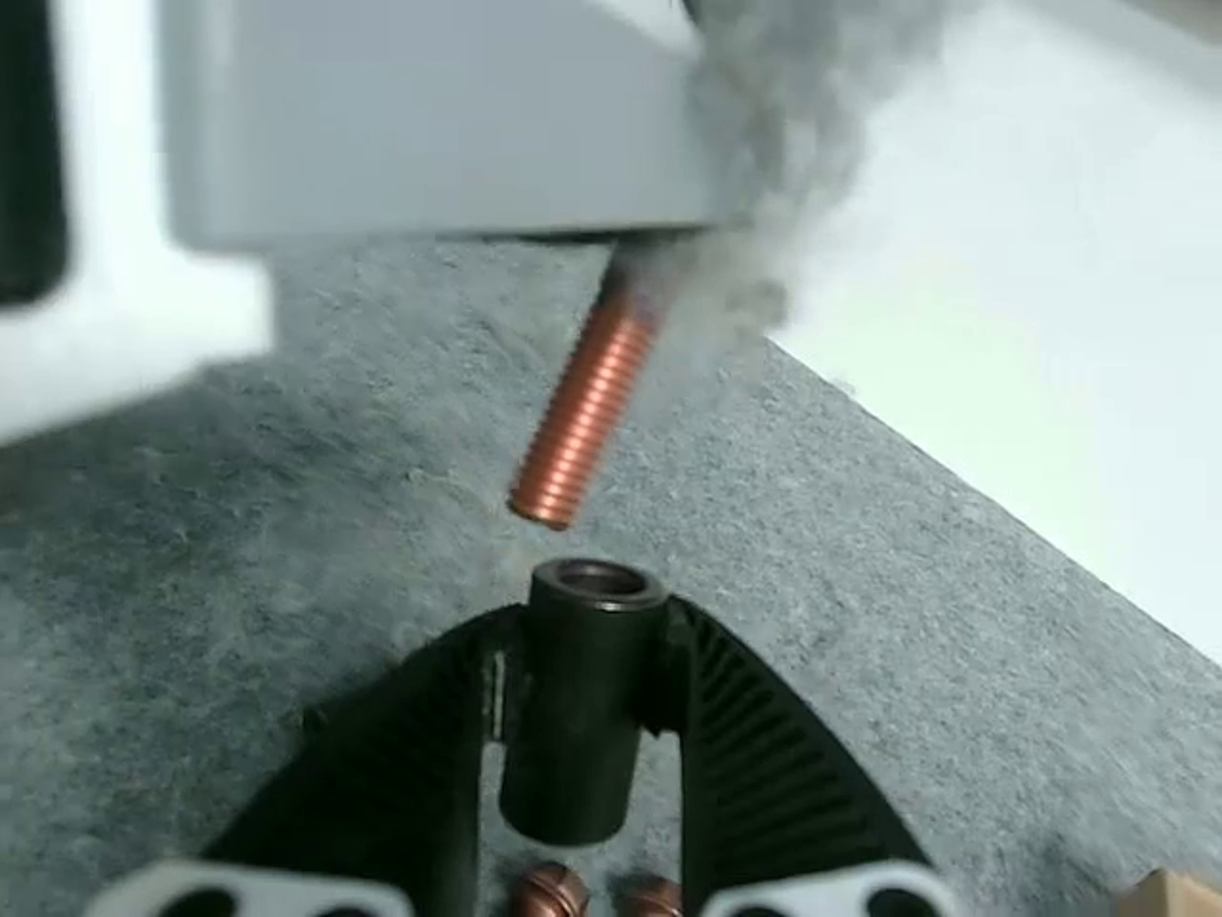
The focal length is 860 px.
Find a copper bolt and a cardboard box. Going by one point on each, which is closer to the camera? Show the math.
Copper bolt: at (613, 348), depth ≈ 10.8 cm
Cardboard box: at (1180, 889), depth ≈ 22.5 cm
Comparison: 10.8 < 22.5
Closer to the camera: copper bolt
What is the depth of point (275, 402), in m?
0.294
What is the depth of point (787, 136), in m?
0.103
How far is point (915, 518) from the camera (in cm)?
40.0
